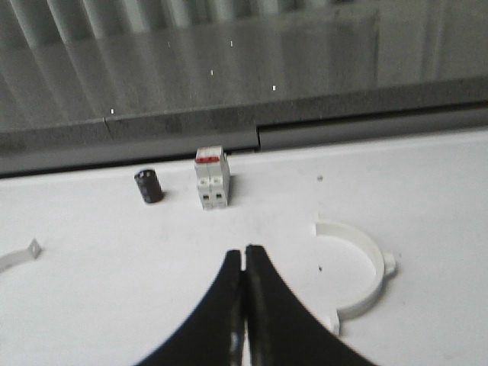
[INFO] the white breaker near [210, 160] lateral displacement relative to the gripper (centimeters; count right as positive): -4.6
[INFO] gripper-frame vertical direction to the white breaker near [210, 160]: down
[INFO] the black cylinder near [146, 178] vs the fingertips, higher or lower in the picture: higher
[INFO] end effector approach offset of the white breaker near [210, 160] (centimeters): 36.4
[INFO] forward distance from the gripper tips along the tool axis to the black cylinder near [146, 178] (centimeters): 38.5
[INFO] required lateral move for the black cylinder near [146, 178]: left
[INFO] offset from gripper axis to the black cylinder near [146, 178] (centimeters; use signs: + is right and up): -13.7, -11.7
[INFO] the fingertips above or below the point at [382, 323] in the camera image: above
